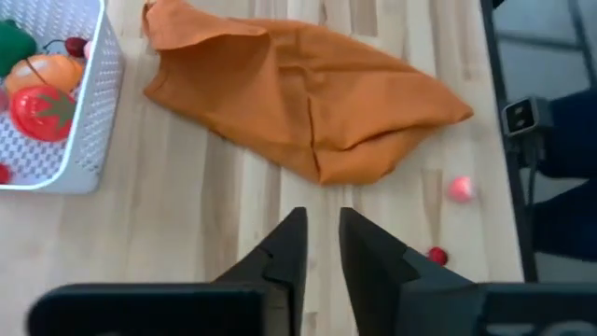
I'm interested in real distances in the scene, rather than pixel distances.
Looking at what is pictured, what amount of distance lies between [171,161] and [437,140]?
345 mm

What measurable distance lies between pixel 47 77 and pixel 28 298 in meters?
0.218

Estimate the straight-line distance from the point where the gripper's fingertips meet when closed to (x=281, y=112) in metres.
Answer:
0.243

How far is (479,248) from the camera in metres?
0.388

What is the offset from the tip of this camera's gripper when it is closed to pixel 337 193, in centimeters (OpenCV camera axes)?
(3.4, 0.9, 25.9)

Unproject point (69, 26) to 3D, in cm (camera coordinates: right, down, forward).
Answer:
(-25.7, -16.0, 33.2)

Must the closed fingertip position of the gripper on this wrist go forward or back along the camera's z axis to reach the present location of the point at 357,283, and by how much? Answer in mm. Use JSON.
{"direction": "back", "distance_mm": 27}

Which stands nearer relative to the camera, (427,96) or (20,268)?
(20,268)

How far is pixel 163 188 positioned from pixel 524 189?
474 millimetres

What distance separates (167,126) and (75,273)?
6.93 inches

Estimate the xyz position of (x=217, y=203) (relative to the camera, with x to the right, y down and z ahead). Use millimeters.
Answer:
(-93, 37, 338)

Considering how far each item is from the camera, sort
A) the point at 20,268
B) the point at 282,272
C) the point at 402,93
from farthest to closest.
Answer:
the point at 402,93
the point at 20,268
the point at 282,272

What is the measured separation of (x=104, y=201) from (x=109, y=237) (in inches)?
1.52

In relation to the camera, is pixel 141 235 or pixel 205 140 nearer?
pixel 141 235

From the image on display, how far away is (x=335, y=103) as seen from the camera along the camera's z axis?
1.273ft

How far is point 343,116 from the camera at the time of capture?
0.380 meters

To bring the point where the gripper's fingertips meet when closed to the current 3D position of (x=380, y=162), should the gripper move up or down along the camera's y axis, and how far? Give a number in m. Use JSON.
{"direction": "up", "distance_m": 0.028}

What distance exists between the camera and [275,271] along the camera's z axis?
0.062m

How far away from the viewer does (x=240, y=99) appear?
0.350 metres

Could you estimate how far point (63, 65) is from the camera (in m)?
0.314

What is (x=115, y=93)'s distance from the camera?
333 mm

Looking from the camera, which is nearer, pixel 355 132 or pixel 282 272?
pixel 282 272

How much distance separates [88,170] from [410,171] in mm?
363

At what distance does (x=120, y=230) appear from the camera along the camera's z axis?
31.3cm

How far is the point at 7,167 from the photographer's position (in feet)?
0.991

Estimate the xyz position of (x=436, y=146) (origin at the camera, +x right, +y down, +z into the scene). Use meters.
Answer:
(0.185, -0.034, 0.411)

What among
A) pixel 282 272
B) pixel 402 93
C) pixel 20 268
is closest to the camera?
pixel 282 272
